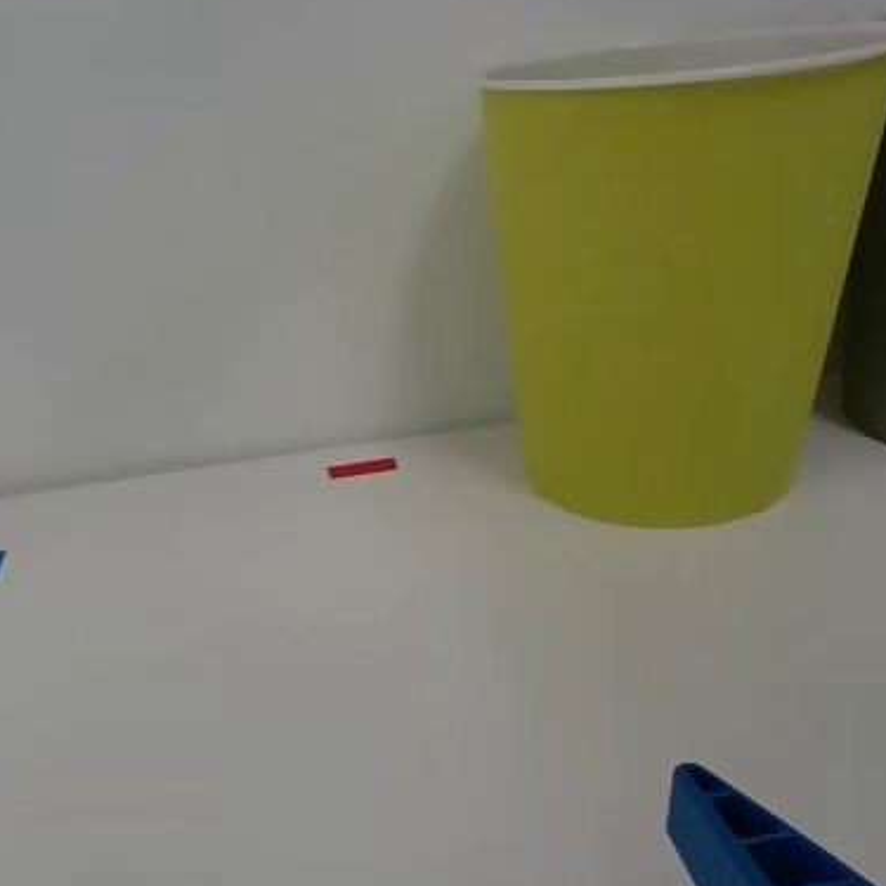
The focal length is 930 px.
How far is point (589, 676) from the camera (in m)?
0.41
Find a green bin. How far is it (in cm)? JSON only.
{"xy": [679, 287], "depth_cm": 43.7}
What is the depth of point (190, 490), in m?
0.63
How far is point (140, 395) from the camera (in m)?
0.63
